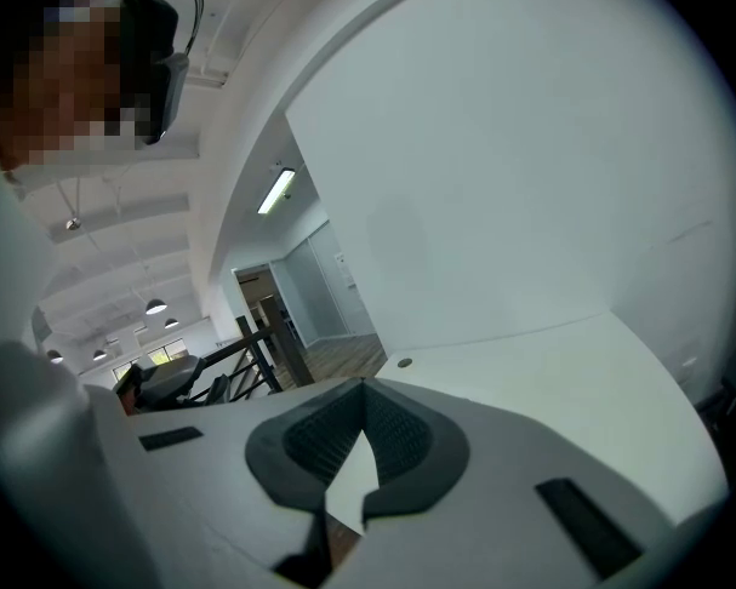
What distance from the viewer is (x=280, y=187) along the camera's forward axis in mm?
2614

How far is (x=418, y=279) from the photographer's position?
65.5cm

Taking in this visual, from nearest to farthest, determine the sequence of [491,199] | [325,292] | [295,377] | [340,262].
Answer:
1. [491,199]
2. [295,377]
3. [340,262]
4. [325,292]

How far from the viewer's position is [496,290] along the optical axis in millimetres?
513

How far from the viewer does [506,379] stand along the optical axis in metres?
0.381

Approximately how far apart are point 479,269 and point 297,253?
14.801 feet

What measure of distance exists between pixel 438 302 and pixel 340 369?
270.0 centimetres

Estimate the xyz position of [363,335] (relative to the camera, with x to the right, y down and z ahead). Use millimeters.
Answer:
(-109, 929, 4102)

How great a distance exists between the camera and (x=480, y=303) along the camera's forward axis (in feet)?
1.823

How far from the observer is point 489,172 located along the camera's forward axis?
0.410 meters

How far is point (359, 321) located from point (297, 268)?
85.46 inches

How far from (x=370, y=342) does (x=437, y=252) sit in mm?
3175

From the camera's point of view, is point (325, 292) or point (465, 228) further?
point (325, 292)

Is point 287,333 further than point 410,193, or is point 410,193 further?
point 287,333

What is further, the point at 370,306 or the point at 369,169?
the point at 370,306

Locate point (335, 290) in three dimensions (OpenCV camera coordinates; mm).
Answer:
(-746, -95, 4101)

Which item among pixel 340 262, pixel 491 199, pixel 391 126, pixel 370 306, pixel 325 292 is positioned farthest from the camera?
pixel 325 292

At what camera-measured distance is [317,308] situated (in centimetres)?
468.3

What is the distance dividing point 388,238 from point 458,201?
0.914 feet

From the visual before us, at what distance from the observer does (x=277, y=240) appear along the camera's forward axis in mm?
4502

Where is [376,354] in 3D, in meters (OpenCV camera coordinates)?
(0.142, 0.998, 2.947)

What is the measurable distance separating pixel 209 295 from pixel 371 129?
17.419ft

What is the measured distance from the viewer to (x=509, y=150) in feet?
1.155
